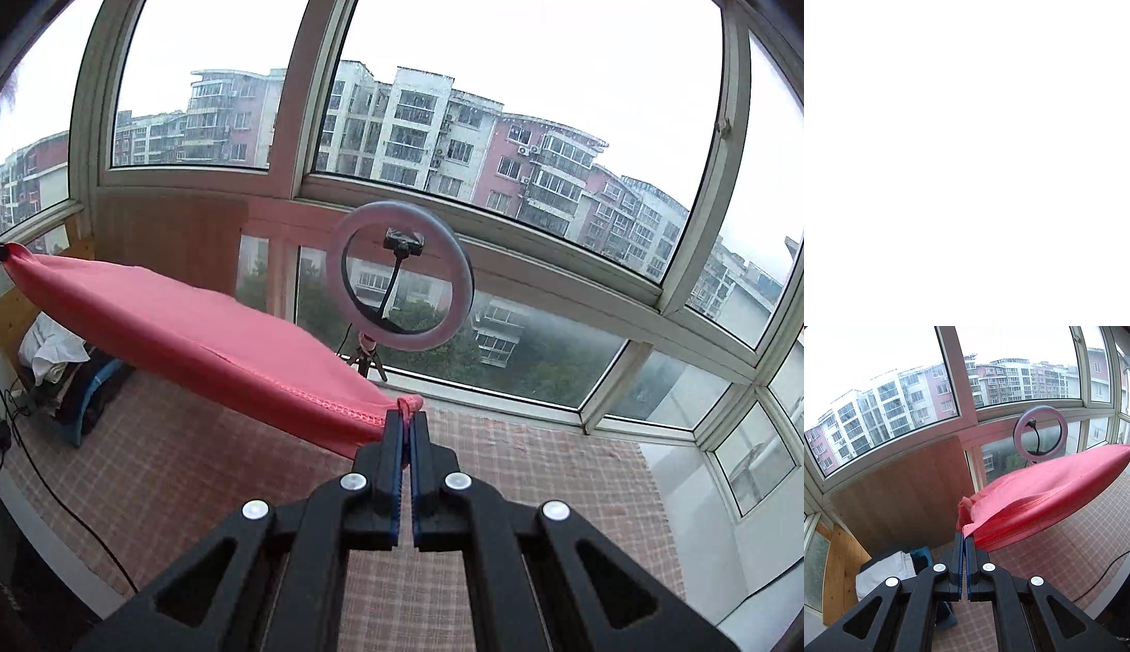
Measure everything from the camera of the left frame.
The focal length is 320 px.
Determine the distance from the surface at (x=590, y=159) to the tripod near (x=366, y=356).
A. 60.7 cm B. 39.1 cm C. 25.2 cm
A
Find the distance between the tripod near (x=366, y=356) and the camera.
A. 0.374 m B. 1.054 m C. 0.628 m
C
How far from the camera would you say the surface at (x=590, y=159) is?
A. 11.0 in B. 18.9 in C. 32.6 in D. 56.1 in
B
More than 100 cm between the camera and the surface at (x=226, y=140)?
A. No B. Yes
A
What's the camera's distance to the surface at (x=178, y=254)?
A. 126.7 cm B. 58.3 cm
B
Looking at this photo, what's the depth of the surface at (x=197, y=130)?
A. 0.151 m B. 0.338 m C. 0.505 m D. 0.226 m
C
